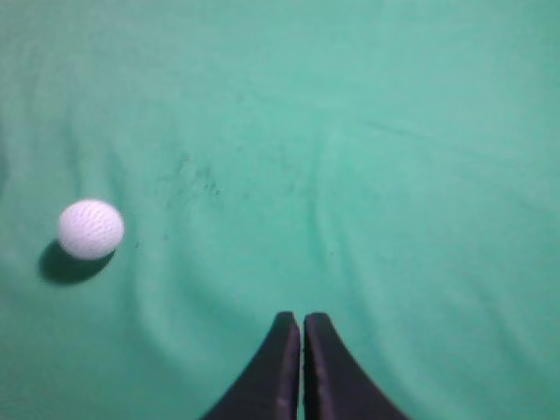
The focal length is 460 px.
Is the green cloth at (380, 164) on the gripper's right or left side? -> Right
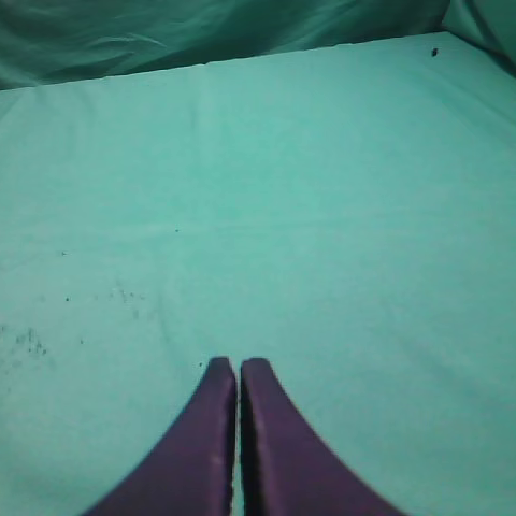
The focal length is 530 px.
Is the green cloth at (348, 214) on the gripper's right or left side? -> Right
